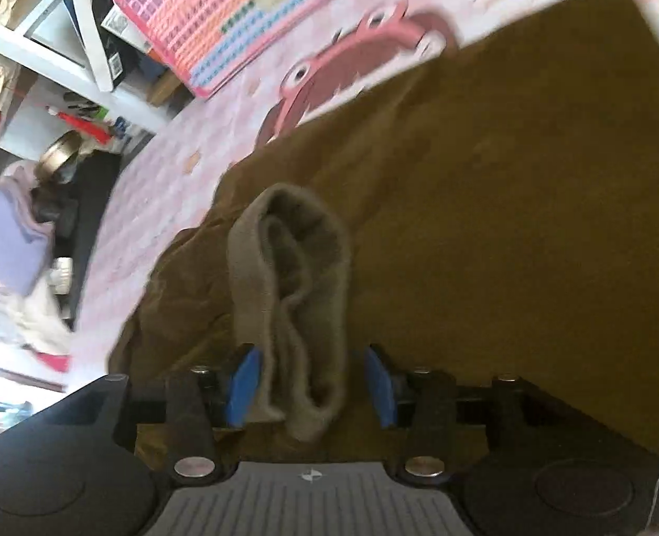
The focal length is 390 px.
What's the depth to the point at 615,243? 5 inches.
The point at 422,129 vs the point at 538,471, which is nearer the lens? The point at 538,471.
Which is closer: the point at 401,161, the point at 112,175? The point at 401,161.
